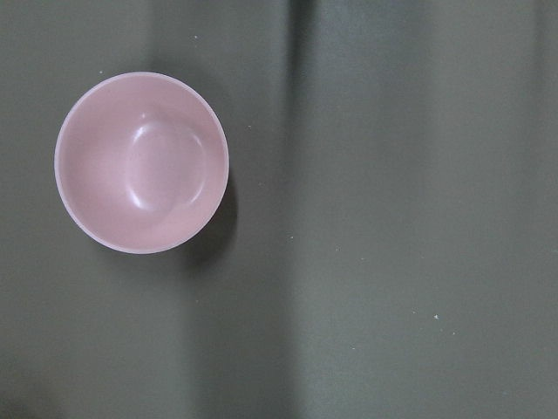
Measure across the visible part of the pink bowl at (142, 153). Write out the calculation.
True span ≈ 13.6 cm
Opposite edges: (141, 72), (141, 252)
Span in pixels = 252 - 72 = 180 px
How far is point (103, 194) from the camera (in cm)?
33.9
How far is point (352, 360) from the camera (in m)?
0.341
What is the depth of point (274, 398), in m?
0.348
